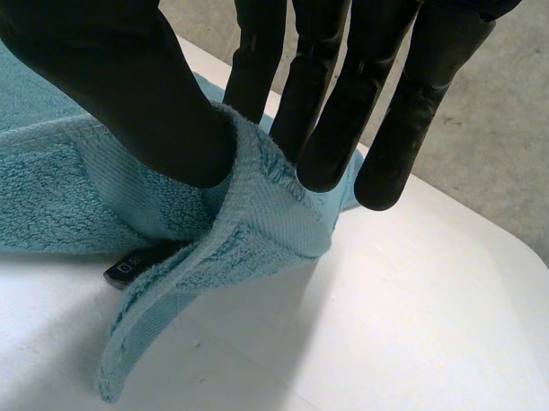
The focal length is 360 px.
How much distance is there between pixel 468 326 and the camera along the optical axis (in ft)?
0.978

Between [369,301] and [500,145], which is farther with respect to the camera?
[500,145]

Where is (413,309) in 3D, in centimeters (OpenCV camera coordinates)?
(11.0, 8.2, 28.1)

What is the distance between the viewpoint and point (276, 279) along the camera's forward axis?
0.234 metres

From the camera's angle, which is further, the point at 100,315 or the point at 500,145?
the point at 500,145

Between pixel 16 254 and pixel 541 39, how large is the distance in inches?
26.38

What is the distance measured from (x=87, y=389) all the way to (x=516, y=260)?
21.47 inches

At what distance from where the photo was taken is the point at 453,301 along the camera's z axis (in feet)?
1.045

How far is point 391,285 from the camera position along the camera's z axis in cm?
29.5

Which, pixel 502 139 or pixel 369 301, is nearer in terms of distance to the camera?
pixel 369 301

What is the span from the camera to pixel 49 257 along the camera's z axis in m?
0.169

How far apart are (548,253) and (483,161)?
0.198 metres

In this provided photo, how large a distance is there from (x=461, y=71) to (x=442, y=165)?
15.6 centimetres

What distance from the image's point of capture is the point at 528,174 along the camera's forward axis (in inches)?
22.85

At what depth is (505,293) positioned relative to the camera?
1.255 ft

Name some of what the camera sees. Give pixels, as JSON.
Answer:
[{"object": "small dark tag", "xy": [128, 270]}]

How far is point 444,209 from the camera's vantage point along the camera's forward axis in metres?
0.538

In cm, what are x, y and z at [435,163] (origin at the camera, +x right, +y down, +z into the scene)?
(28.2, -7.4, 62.3)
